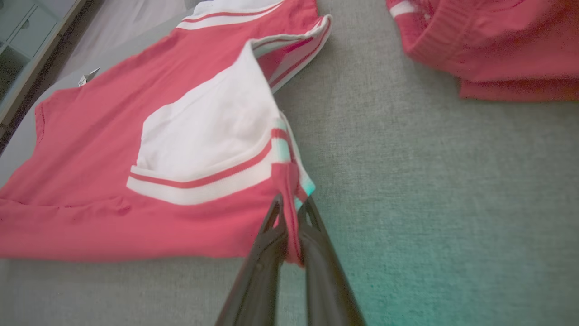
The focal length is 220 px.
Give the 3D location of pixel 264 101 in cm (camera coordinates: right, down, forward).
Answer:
(-1.4, -4.4, 12.3)

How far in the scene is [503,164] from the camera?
106mm

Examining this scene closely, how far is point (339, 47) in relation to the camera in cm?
16.3

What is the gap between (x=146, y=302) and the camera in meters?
0.15

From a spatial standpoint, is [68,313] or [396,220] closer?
[396,220]

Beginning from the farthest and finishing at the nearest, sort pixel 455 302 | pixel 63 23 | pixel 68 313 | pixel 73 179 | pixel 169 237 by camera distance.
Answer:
pixel 63 23
pixel 73 179
pixel 68 313
pixel 169 237
pixel 455 302

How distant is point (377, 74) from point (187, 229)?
0.16 m

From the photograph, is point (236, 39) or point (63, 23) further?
point (63, 23)

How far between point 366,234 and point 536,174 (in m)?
0.09

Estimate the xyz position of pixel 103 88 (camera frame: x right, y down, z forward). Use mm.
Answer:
(-236, -117, 273)

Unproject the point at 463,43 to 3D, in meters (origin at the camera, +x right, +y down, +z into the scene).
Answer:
(0.079, -0.063, 0.098)

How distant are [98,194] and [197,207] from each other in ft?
0.43

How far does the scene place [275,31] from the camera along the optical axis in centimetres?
17.5

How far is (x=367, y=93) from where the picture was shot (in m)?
0.14

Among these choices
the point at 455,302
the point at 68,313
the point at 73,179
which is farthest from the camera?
the point at 73,179

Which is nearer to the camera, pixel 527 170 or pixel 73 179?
pixel 527 170

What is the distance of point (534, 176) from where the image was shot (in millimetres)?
100

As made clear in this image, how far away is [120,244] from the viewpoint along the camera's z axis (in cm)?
16.0

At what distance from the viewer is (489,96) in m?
0.11

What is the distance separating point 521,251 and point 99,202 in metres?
0.28

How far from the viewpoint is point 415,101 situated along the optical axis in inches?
5.12

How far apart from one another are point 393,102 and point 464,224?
78 millimetres

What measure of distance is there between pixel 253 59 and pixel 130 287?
0.19 meters
